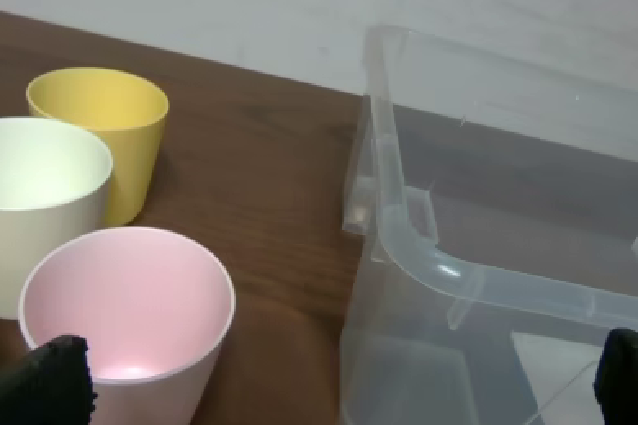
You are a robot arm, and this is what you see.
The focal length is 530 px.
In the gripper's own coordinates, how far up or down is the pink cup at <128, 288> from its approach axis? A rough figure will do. down 3 inches
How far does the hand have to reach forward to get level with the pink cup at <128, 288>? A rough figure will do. 5 inches
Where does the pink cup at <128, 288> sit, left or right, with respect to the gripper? left
